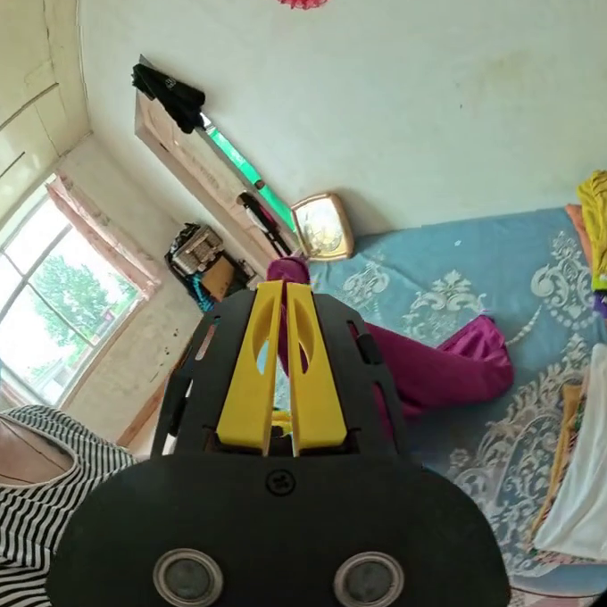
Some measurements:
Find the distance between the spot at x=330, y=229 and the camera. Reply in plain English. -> In this image, the depth of the spot at x=330, y=229 is roughly 1379 millimetres.
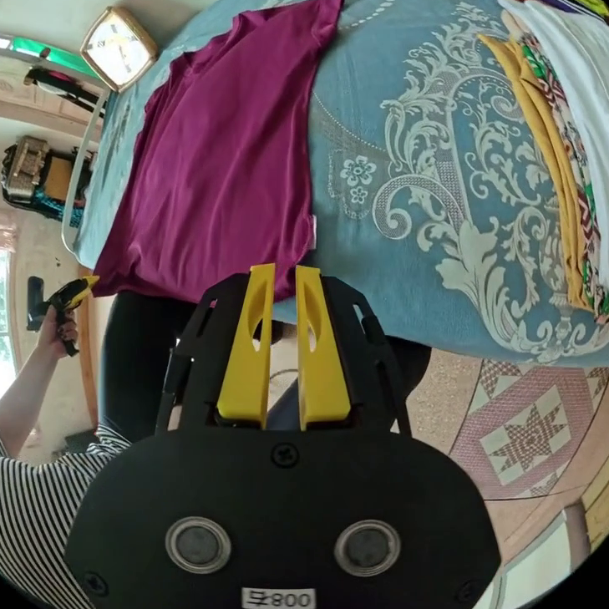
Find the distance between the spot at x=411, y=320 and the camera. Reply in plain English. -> In this image, the depth of the spot at x=411, y=320 is roughly 225 millimetres.
